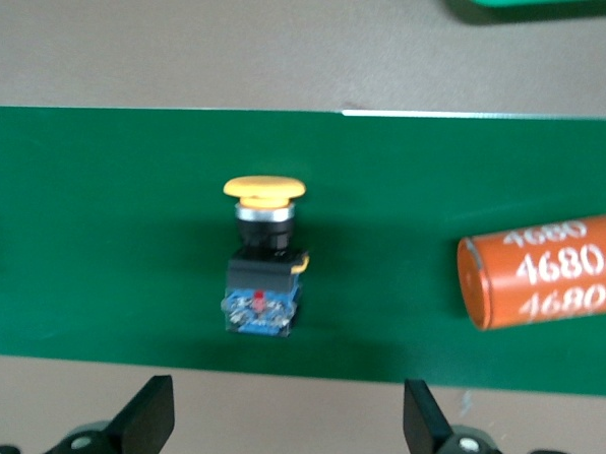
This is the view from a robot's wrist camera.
### Compute the x-y correction (tool frame, no approach) needed to point the gripper at the green tray at pixel 113,228. [centimetres] Roughly is fine.
Left 10 cm, up 6 cm.

### In gripper-forward terms, how far away is the green tray at pixel 113,228 from the tips? [centimetres] Roughly is fine.
6 cm.

